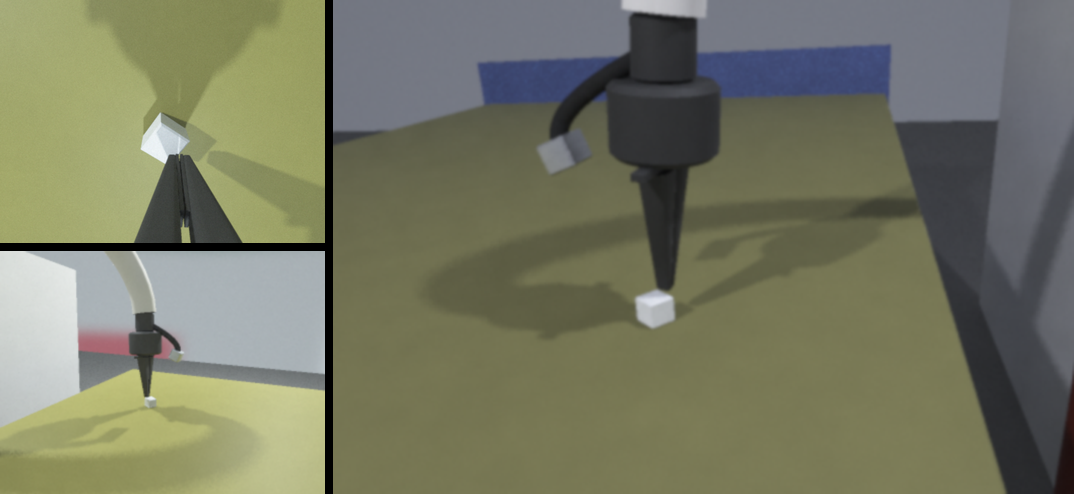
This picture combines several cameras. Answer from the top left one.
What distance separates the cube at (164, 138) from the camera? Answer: 4.3 inches
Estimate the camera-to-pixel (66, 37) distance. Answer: 4.3 inches
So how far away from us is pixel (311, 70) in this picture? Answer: 4.7 inches
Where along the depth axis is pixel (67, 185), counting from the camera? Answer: 5.7 inches
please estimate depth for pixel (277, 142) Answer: 5.3 inches
